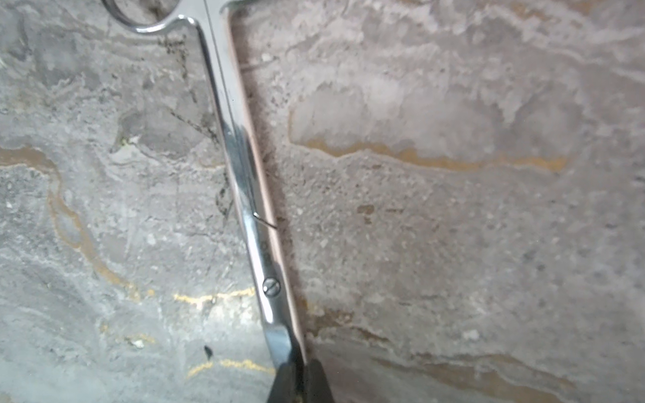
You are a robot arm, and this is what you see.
the marble @ [517, 206] observed depth (centimetres):
8.6
point [260, 100] depth (centimetres):
9.1
depth reading for point [388, 329] (centimetres):
9.6
range to point [635, 121] (centimetres):
7.9
sensor-to-point [244, 269] distance (centimetres):
10.0
